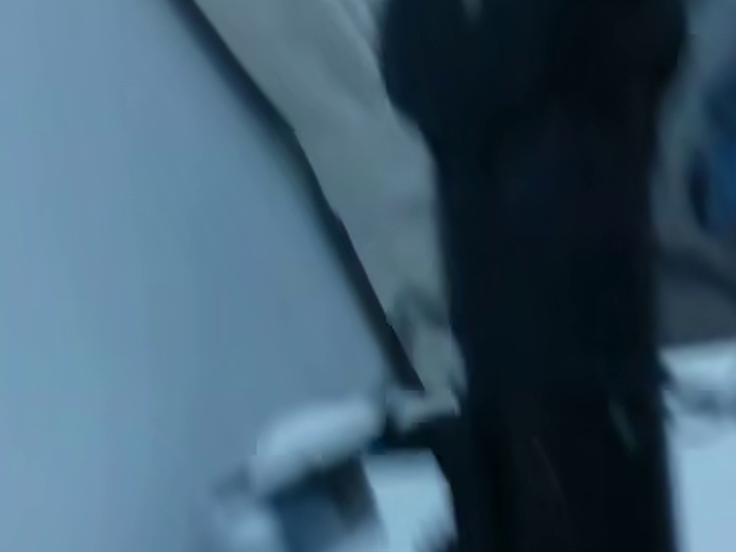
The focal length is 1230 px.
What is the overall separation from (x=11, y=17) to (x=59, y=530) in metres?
0.342

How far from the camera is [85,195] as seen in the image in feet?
2.854

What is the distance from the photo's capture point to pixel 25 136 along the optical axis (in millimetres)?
821

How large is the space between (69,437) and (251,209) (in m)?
0.322

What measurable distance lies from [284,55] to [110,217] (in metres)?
0.246

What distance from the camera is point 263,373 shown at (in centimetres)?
104.4

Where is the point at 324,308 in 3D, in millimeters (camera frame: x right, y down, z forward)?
(-40, 30, 1156)

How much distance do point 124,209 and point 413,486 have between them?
307mm

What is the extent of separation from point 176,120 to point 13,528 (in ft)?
1.225

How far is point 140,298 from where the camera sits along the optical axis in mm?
908

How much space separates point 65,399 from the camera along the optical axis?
816 mm

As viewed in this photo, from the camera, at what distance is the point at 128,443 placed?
0.868 meters

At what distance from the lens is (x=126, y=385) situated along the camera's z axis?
876mm

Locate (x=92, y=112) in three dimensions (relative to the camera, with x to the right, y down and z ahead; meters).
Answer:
(-0.198, -0.118, 0.889)

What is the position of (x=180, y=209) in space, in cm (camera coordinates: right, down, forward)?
(-14.7, -5.3, 97.2)

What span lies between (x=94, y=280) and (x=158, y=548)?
0.201 meters

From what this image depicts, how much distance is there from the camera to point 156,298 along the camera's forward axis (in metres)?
0.926

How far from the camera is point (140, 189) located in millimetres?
929
